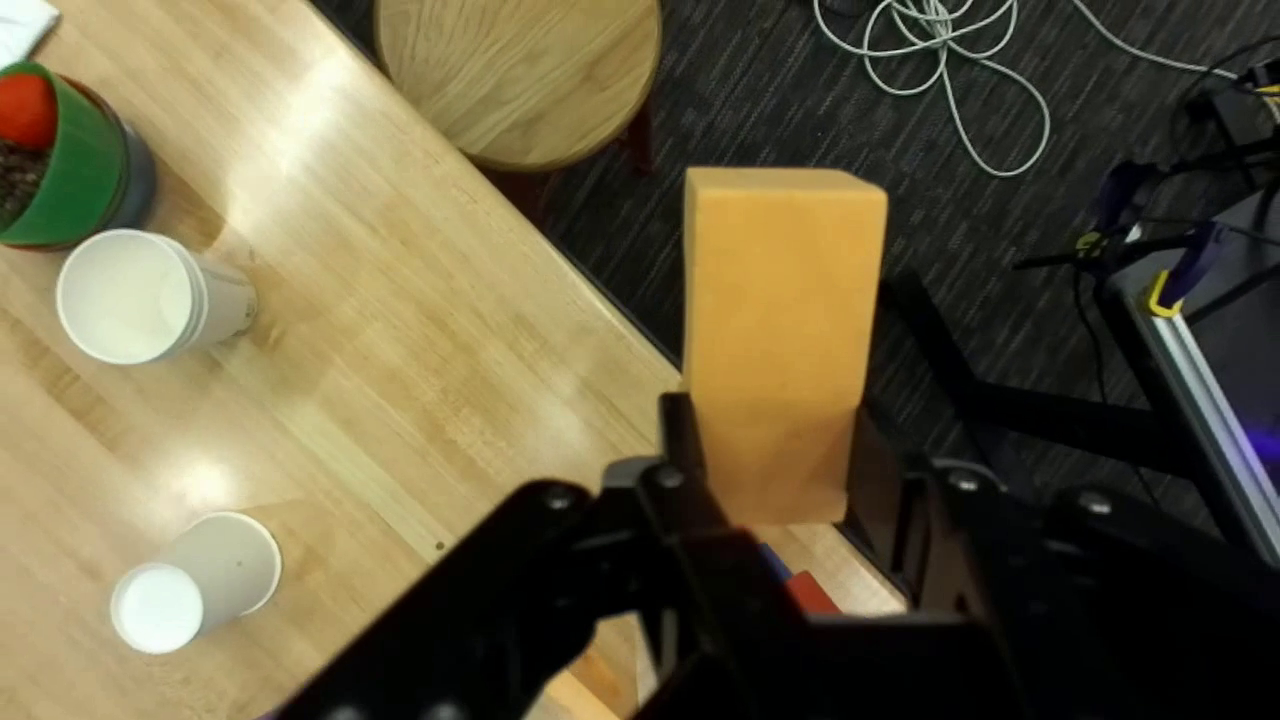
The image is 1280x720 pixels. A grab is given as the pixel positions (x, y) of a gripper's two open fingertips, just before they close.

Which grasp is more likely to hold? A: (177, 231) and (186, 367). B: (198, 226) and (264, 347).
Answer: A

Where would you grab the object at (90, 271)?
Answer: [[155, 368], [163, 232]]

